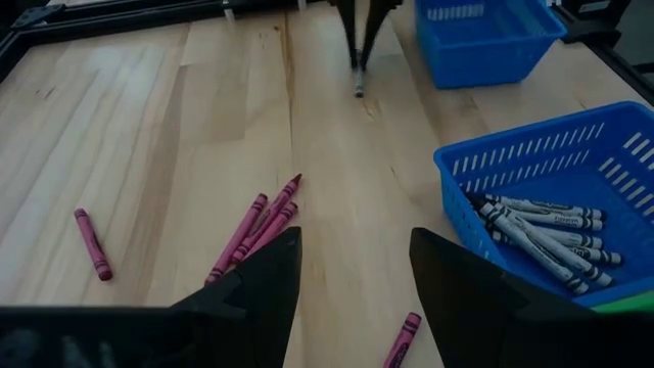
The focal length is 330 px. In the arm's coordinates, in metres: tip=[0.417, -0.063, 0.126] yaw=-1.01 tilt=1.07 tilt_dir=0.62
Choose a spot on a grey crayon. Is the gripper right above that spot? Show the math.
Grey crayon: at (525, 204)
Spot straight below the gripper: (367, 351)
Error right in the picture ≈ 0.122 m
Error up in the picture ≈ 0.090 m
Picture right, in the arm's axes = (cos(yaw), sin(yaw)) = (cos(-1.01), sin(-1.01)) = (0.532, -0.847)
Picture up, in the arm's axes = (-sin(yaw), cos(yaw)) = (0.847, 0.532)
Move = error right × picture right + error up × picture up = 0.122 × (0.532, -0.847) + 0.090 × (0.847, 0.532) = (0.141, -0.055) m
Target = tip + move = (0.417, -0.063) + (0.141, -0.055) = (0.558, -0.118) m
Length of the move = √(0.141² + (-0.055)²) = 0.151 m
Lined up (within 0.02 m)? 0.151 ≥ 0.02, so no
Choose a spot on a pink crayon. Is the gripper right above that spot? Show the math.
Pink crayon: at (289, 189)
Spot straight below the gripper: (367, 351)
Error right in the picture ≈ -0.055 m
Error up in the picture ≈ 0.123 m
Picture right, in the arm's axes = (cos(yaw), sin(yaw)) = (cos(-1.01), sin(-1.01)) = (0.532, -0.847)
Picture up, in the arm's axes = (-sin(yaw), cos(yaw)) = (0.847, 0.532)
Move = error right × picture right + error up × picture up = -0.055 × (0.532, -0.847) + 0.123 × (0.847, 0.532) = (0.075, 0.112) m
Target = tip + move = (0.417, -0.063) + (0.075, 0.112) = (0.492, 0.049) m
Length of the move = √(0.075² + 0.112²) = 0.135 m
Lined up (within 0.02 m)? 0.135 ≥ 0.02, so no
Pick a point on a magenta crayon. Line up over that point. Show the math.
Magenta crayon: at (100, 265)
Spot straight below the gripper: (367, 351)
Error right in the picture ≈ -0.198 m
Error up in the picture ≈ 0.063 m
Picture right, in the arm's axes = (cos(yaw), sin(yaw)) = (cos(-1.01), sin(-1.01)) = (0.532, -0.847)
Picture up, in the arm's axes = (-sin(yaw), cos(yaw)) = (0.847, 0.532)
Move = error right × picture right + error up × picture up = -0.198 × (0.532, -0.847) + 0.063 × (0.847, 0.532) = (-0.052, 0.201) m
Target = tip + move = (0.417, -0.063) + (-0.052, 0.201) = (0.365, 0.138) m
Length of the move = √((-0.052)² + 0.201²) = 0.208 m
Already lined up (within 0.02 m)? 0.208 ≥ 0.02, so no
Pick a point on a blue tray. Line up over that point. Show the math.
Blue tray: at (575, 158)
Spot straight below the gripper: (367, 351)
Error right in the picture ≈ 0.171 m
Error up in the picture ≈ 0.126 m
Picture right, in the arm's axes = (cos(yaw), sin(yaw)) = (cos(-1.01), sin(-1.01)) = (0.532, -0.847)
Picture up, in the arm's axes = (-sin(yaw), cos(yaw)) = (0.847, 0.532)
Move = error right × picture right + error up × picture up = 0.171 × (0.532, -0.847) + 0.126 × (0.847, 0.532) = (0.198, -0.078) m
Target = tip + move = (0.417, -0.063) + (0.198, -0.078) = (0.615, -0.141) m
Length of the move = √(0.198² + (-0.078)²) = 0.213 m
Already lined up (within 0.02 m)? 0.213 ≥ 0.02, so no
